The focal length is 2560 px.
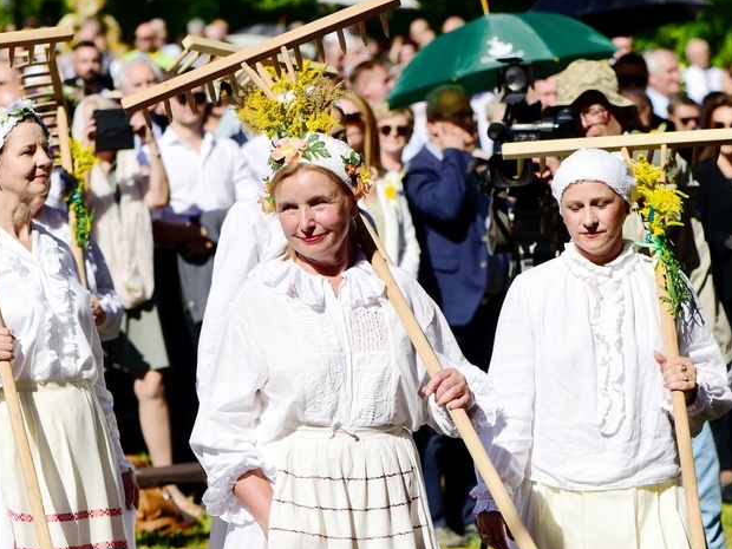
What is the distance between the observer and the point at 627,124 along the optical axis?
13.6 metres

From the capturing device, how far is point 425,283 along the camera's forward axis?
1571cm

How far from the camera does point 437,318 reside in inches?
353

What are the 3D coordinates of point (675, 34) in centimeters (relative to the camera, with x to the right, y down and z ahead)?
(500, -387, 4129)

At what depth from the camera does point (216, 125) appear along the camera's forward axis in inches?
827

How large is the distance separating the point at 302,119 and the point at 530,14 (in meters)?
8.45

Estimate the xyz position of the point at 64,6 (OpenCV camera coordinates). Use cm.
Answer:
(-524, -465, 4434)

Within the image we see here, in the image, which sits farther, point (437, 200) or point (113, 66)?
point (113, 66)

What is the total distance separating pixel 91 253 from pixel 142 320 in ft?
13.4

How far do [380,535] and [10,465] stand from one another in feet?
6.53

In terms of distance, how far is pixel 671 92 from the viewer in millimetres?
23243

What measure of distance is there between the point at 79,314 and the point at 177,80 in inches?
45.0

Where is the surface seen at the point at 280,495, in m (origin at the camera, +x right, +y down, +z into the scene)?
(-0.28, 0.71, 8.27)

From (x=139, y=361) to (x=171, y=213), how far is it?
1.05 metres

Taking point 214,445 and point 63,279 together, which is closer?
point 214,445

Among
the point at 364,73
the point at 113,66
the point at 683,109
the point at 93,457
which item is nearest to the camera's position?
the point at 93,457

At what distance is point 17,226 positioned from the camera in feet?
33.3

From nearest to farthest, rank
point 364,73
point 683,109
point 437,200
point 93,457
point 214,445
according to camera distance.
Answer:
1. point 214,445
2. point 93,457
3. point 437,200
4. point 683,109
5. point 364,73

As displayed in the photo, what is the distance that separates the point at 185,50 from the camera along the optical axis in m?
11.3

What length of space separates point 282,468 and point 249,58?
203 cm

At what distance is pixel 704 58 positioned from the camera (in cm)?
3002

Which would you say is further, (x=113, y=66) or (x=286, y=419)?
(x=113, y=66)

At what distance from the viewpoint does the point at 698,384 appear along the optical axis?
9.14 metres
